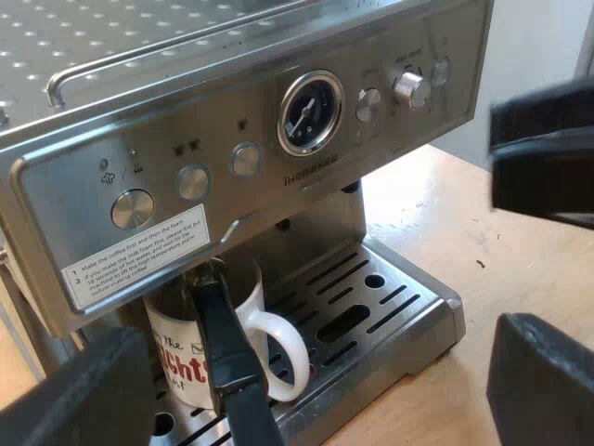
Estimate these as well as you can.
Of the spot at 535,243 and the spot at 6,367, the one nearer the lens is the spot at 6,367.
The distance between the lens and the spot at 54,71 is 23.7 centimeters.
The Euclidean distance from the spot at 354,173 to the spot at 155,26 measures 13.6 centimeters.
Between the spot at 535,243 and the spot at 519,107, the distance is 48.6 centimeters.
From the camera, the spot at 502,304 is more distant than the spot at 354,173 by 23.0 centimeters.
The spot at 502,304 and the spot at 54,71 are 47.1 centimeters apart.
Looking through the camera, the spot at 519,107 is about 19.5 centimeters away.
